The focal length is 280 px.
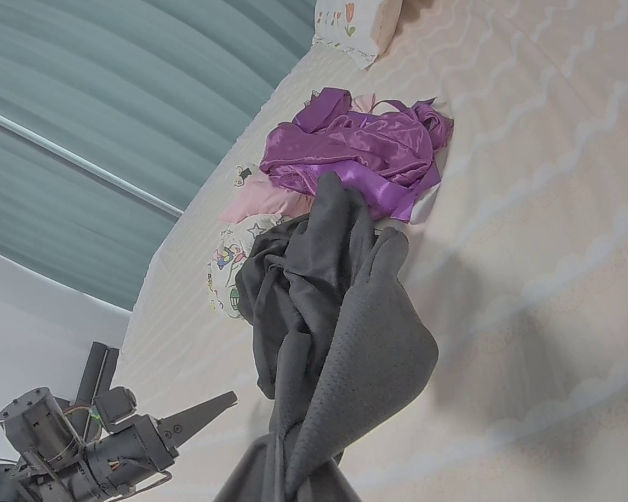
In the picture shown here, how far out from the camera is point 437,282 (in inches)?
9.26

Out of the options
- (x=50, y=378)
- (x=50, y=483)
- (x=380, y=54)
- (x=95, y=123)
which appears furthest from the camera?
(x=50, y=378)

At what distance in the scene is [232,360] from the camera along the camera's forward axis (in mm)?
420

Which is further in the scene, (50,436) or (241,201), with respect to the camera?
(241,201)

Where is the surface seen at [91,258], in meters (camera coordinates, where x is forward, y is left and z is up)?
(2.075, 1.970, -0.016)

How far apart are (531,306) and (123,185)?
2.128m

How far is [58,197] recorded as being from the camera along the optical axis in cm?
161.4

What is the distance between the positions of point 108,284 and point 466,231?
3.005m

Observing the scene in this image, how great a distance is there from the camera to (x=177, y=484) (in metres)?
0.357

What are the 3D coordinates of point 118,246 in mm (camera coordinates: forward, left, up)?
(2040, 1620, 75)

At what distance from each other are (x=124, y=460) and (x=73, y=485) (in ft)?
0.192

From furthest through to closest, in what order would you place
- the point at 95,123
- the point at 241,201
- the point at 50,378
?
the point at 50,378 > the point at 95,123 > the point at 241,201

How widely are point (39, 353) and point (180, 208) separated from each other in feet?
6.922

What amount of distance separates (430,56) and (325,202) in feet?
1.128

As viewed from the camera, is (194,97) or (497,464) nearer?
(497,464)

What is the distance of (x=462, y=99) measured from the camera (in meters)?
0.308

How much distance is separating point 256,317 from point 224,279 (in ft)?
0.401

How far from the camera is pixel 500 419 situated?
14.9 cm

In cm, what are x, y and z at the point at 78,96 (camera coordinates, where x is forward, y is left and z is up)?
(121.6, 131.5, 95.6)

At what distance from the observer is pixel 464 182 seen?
259 mm

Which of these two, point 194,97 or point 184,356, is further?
point 194,97

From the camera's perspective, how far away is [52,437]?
5.62 inches

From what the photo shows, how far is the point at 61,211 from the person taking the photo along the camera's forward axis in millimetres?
1701
